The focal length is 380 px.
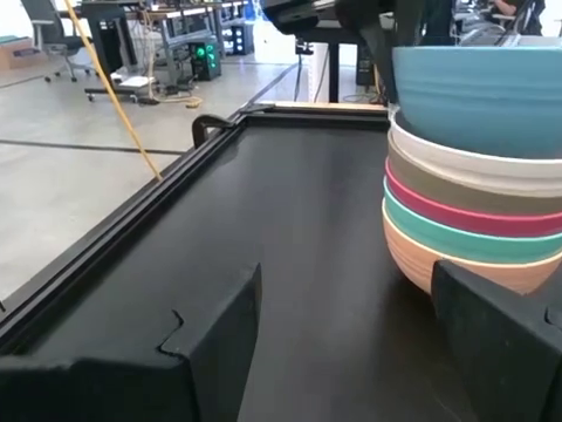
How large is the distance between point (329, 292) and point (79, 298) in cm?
23.0

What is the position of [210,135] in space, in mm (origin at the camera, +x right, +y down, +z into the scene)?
(-123, -133, 684)

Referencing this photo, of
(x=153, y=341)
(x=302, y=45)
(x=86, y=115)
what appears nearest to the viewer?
(x=153, y=341)

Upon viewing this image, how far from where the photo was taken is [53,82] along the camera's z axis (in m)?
4.81

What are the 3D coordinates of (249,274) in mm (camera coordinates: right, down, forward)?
(-8, 16, 96)

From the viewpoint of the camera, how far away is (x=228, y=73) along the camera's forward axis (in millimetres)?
4892

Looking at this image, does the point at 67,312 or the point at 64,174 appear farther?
the point at 64,174

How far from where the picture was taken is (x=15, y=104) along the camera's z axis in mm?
4081

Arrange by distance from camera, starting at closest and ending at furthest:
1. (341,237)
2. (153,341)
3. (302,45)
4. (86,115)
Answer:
(153,341) < (341,237) < (302,45) < (86,115)

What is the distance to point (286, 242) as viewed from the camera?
1.352 feet

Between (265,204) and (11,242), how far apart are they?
6.329 ft

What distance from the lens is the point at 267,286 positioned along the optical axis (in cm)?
35.6

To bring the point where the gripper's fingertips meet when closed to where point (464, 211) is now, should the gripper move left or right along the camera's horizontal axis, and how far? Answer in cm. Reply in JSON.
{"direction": "right", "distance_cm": 9.7}

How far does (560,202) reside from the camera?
21.2cm

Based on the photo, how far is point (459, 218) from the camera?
0.24 m

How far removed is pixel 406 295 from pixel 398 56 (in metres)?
0.20

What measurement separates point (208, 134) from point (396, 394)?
0.56 metres

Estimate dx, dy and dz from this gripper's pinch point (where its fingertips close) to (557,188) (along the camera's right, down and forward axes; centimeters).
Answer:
(14.2, -3.4, 9.9)

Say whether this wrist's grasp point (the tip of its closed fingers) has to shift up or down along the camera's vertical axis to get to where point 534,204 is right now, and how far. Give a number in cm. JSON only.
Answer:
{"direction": "up", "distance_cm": 2.4}

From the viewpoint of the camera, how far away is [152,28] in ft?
12.95

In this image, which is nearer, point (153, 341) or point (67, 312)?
point (153, 341)

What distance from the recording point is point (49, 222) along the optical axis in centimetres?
206.0

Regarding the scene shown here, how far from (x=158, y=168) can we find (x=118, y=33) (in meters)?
2.12

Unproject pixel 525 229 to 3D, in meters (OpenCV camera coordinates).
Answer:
(0.152, 0.011, 0.223)

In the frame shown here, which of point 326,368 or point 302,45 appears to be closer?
point 326,368

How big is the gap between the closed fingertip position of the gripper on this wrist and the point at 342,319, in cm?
21.9

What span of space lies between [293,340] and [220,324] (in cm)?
24.2
